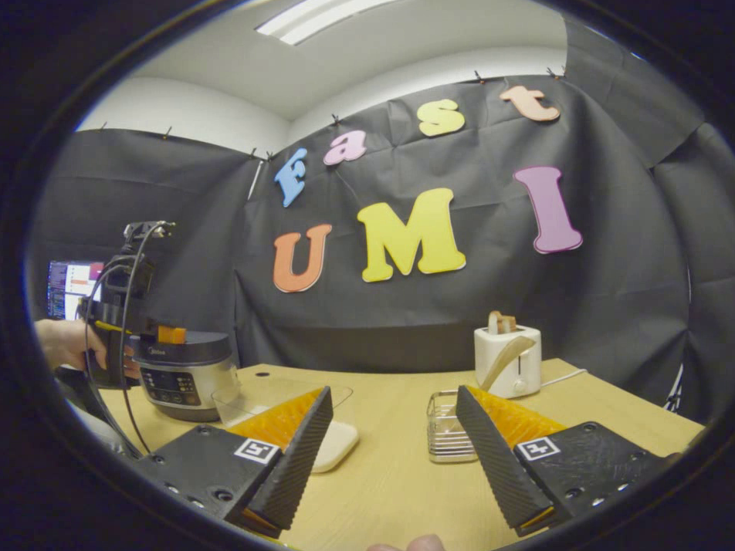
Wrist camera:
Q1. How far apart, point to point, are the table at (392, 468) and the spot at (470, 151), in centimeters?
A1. 99.9

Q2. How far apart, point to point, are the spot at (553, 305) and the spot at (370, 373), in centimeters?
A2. 63.6

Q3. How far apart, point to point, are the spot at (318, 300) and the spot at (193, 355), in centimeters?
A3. 60.0

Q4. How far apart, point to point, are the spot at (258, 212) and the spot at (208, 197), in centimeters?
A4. 31.4

